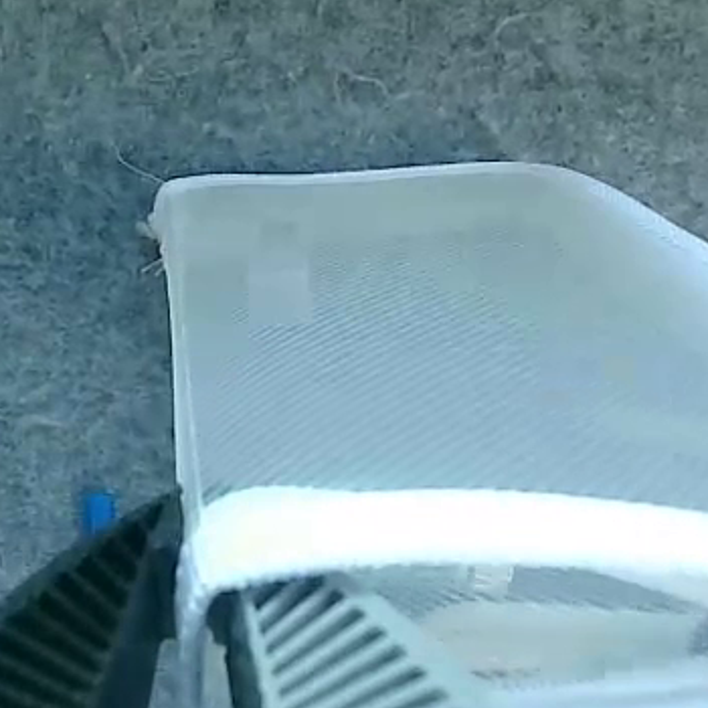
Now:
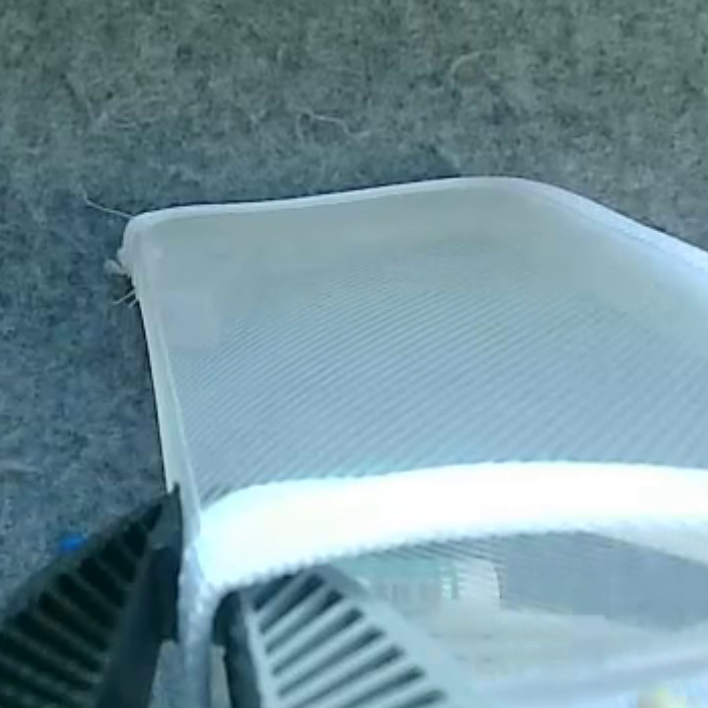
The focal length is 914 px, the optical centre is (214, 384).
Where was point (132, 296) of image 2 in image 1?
[159, 264]
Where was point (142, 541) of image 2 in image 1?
on the gripper
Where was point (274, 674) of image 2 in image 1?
on the gripper
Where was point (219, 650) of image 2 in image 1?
on the gripper
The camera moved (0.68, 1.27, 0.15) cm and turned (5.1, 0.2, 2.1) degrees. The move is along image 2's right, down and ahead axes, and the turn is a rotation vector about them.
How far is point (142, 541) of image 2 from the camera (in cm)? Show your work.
In image 1: it moves with the camera, so can't triangulate
Depth: about 12.3 cm
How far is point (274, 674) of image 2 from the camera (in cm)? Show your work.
In image 1: it moves with the camera, so can't triangulate
Depth: about 9.6 cm
